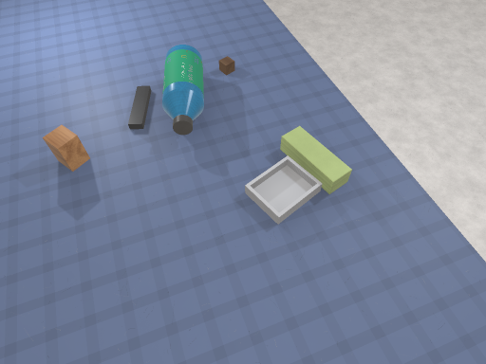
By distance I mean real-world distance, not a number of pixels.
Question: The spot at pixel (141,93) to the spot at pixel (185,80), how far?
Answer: approx. 109 mm

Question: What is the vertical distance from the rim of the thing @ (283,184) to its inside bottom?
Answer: approx. 14 mm

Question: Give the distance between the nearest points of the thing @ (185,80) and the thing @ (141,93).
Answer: approx. 34 mm

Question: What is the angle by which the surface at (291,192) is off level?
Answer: approx. 0 deg

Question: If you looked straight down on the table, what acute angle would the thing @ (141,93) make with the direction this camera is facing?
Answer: approx. 0 deg

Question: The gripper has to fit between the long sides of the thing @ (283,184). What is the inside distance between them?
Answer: approx. 58 mm

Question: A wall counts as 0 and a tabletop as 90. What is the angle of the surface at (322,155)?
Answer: approx. 90 deg

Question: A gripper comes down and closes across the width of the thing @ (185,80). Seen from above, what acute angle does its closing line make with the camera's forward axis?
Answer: approx. 85 deg

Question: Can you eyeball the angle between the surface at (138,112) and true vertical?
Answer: approx. 90 deg

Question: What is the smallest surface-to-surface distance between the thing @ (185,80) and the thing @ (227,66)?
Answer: approx. 33 mm

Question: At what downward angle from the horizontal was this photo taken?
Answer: approx. 54 deg

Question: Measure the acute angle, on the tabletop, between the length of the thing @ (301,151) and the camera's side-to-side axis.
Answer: approx. 53 deg

